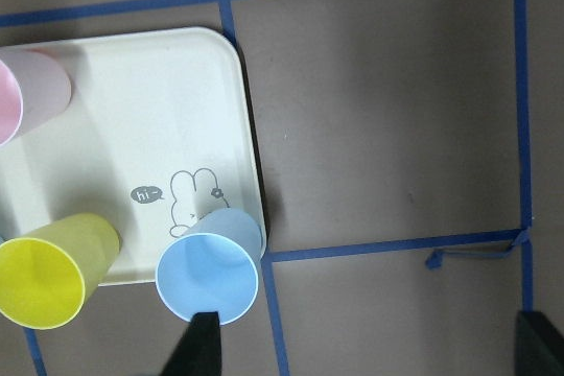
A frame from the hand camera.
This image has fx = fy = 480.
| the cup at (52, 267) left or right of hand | Left |
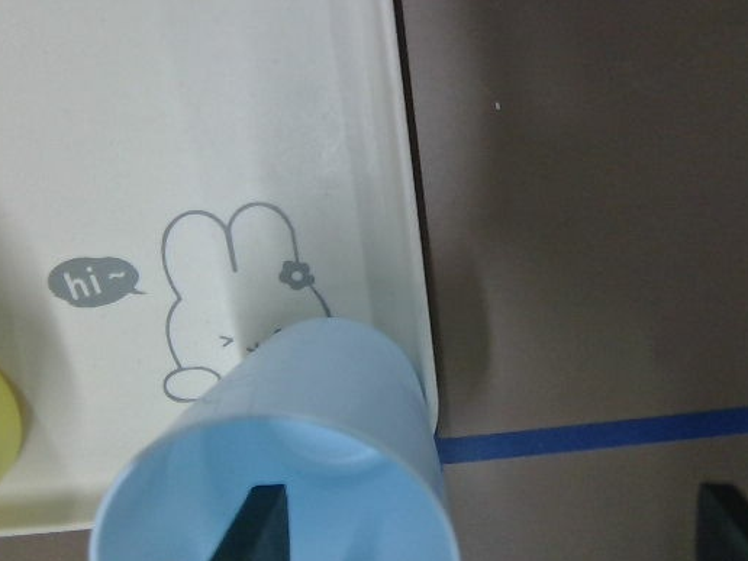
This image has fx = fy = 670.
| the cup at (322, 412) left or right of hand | Left |
